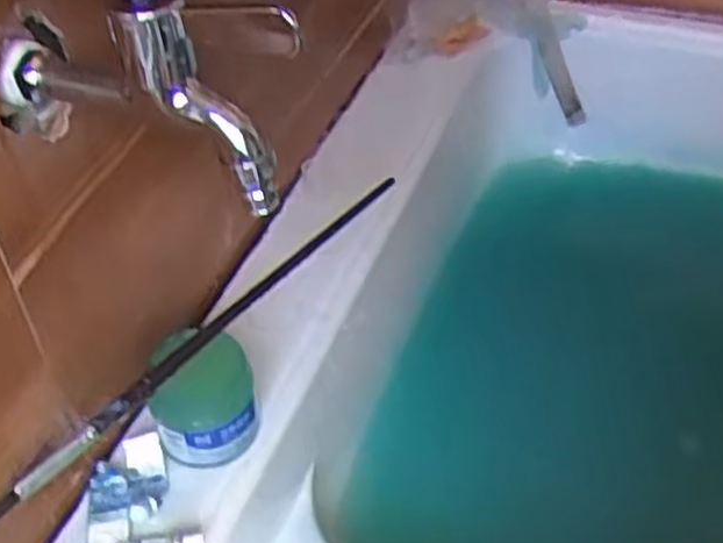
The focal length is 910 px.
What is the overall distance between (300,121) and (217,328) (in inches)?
12.27

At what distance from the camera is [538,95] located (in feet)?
2.853

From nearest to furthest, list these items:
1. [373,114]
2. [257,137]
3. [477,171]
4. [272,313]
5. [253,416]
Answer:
[257,137] → [253,416] → [272,313] → [373,114] → [477,171]

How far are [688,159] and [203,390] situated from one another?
591mm

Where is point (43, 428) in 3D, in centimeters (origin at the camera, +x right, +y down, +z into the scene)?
(-16.0, 7.9, 45.8)

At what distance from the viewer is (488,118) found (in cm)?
85.8

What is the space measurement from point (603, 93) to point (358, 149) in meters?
0.276

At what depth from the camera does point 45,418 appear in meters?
0.458

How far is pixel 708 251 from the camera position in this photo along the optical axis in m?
0.886

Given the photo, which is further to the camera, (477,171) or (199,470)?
(477,171)

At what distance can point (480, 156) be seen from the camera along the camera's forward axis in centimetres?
85.6

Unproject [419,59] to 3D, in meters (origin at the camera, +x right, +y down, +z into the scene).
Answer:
(0.051, -0.188, 0.808)

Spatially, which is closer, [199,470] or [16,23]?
[16,23]

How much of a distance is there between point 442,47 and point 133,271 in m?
0.410

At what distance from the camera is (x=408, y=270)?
2.862 ft

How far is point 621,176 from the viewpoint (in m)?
0.896

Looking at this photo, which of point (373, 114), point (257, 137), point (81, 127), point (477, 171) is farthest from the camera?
point (477, 171)

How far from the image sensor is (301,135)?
0.771 m

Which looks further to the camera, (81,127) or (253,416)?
(253,416)

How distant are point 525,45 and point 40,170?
1.770ft

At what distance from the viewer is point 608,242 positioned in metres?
0.874

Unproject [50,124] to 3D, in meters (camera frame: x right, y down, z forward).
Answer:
(-0.137, -0.065, 0.399)

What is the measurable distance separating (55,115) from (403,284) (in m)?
0.522
